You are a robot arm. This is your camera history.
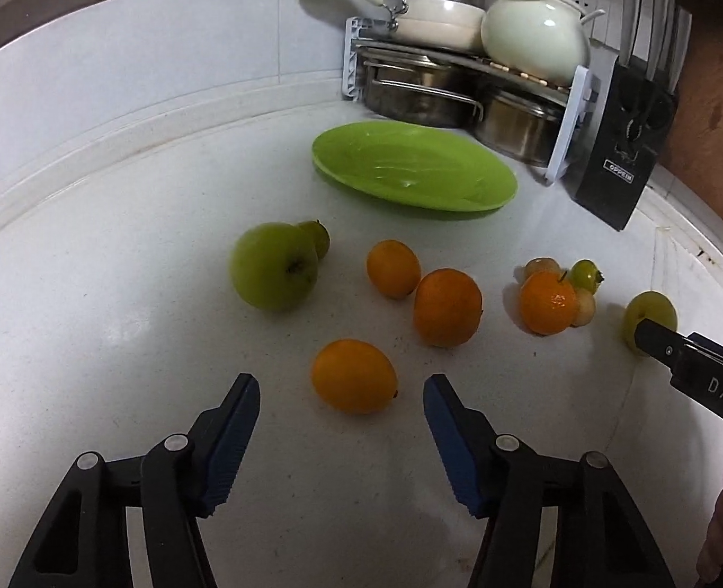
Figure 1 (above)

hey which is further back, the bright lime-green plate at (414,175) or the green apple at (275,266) The bright lime-green plate.
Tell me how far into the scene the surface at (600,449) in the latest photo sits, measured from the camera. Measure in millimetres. 135mm.
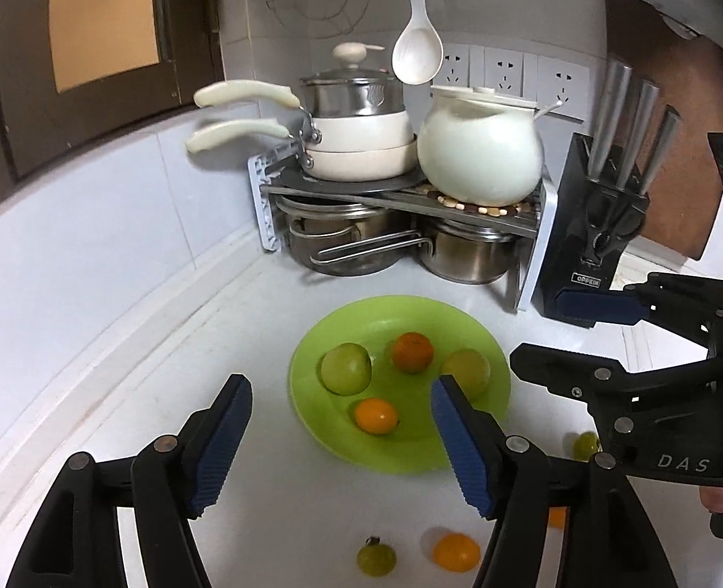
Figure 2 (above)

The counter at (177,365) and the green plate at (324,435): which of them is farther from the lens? The counter.
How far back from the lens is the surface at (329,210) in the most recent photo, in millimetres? 393mm.
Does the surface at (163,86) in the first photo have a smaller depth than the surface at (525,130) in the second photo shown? Nope.
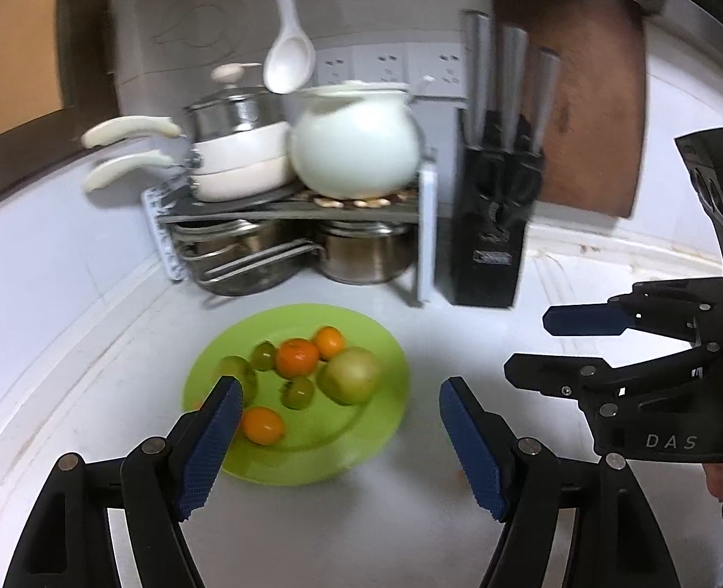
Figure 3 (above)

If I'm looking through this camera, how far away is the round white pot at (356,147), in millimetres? 302mm.
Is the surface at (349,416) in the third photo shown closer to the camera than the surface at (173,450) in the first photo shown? Nope.
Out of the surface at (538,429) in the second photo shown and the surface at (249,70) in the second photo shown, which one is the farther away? The surface at (249,70) in the second photo shown.
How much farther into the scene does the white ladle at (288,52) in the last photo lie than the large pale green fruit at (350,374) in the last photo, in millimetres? 74mm.
